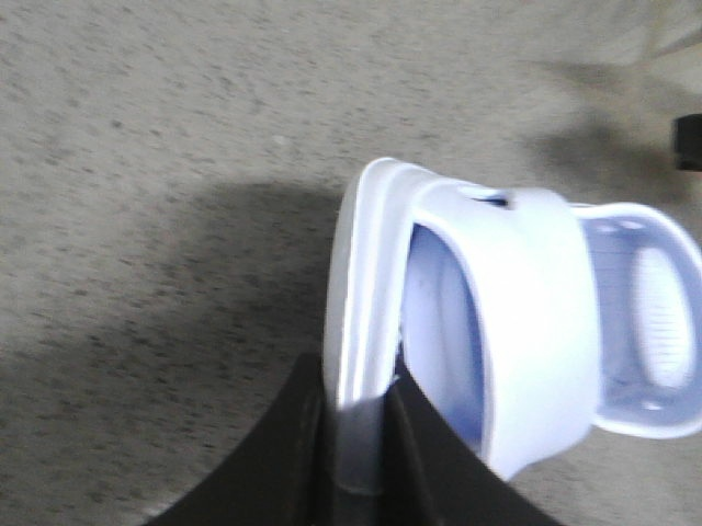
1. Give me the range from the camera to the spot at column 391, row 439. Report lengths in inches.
3.6
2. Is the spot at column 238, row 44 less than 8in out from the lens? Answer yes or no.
No
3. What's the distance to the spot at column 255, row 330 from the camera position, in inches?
8.4
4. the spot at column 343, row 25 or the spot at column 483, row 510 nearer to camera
spot at column 483, row 510
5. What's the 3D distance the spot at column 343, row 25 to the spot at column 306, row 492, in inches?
10.7
